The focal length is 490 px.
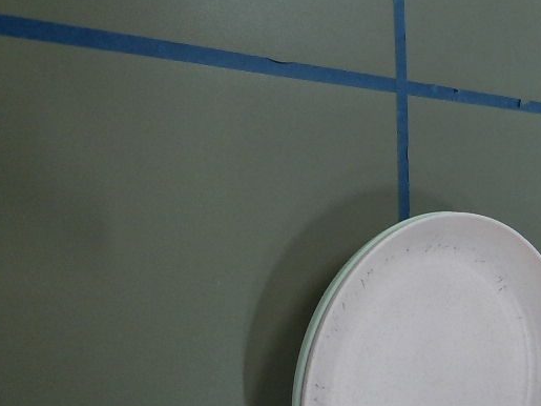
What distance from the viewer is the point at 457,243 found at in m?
0.318

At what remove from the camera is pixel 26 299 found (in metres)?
0.234

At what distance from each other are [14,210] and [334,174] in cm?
17.9

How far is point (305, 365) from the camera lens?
26.5cm

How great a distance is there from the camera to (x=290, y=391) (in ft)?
0.954

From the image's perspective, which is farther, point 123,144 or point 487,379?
point 487,379

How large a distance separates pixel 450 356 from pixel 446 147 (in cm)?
14.7

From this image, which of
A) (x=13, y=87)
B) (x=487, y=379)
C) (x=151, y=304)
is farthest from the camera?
(x=487, y=379)

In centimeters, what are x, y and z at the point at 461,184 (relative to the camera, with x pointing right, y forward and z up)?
(14.3, 36.0, 1.4)

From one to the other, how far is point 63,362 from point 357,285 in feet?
0.528

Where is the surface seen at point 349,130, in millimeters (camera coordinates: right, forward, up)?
(52, 317, 47)

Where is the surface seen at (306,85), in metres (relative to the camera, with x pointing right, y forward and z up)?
(0.022, 0.304, 0.073)

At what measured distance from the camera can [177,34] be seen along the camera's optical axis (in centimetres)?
26.9

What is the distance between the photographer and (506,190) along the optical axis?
382 millimetres

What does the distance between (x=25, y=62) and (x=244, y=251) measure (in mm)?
146

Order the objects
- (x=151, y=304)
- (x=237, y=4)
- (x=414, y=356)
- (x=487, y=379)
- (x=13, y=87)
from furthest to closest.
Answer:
(x=487, y=379), (x=414, y=356), (x=237, y=4), (x=151, y=304), (x=13, y=87)

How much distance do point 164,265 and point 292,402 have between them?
0.335 ft

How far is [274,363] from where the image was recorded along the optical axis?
0.287m

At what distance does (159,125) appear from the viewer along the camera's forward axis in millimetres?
263

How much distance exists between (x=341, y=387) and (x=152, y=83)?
0.202 meters

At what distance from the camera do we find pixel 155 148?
262mm

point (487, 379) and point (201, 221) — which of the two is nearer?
point (201, 221)

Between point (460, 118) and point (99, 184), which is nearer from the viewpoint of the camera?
point (99, 184)
